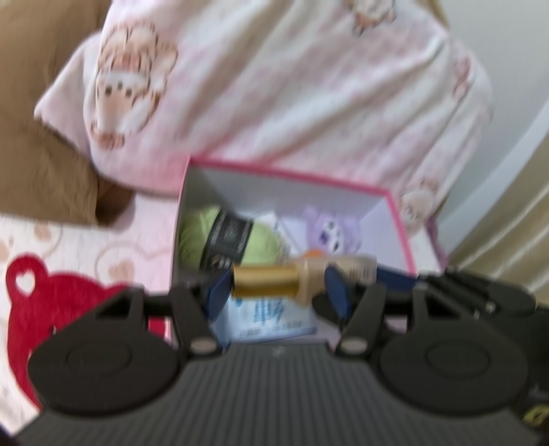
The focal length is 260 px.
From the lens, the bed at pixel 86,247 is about 262 mm away.
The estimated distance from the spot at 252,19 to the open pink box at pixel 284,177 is 187 mm.
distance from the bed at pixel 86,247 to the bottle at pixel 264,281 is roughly 262 mm
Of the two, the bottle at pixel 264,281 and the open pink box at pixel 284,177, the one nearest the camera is the bottle.
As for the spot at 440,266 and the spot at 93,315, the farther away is the spot at 440,266.
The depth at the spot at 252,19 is 199 mm.
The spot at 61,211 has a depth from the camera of 240 mm.
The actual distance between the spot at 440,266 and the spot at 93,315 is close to 571 mm.
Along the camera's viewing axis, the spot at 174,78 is 219 mm out.
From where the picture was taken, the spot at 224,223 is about 278 mm away.
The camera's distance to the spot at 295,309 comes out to 311 mm.
